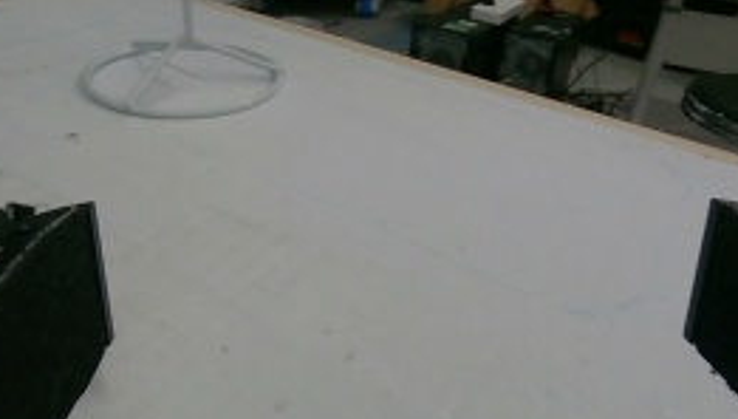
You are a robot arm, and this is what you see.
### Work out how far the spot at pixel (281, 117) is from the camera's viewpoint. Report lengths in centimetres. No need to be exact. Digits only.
39

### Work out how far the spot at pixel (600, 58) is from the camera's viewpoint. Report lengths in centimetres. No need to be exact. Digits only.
265

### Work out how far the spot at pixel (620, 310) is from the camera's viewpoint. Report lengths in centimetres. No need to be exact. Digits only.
26

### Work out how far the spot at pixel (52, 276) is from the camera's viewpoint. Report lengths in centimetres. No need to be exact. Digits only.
8

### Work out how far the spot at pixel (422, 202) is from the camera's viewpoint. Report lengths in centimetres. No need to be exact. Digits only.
32

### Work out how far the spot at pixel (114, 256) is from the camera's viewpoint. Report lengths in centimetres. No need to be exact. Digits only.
26

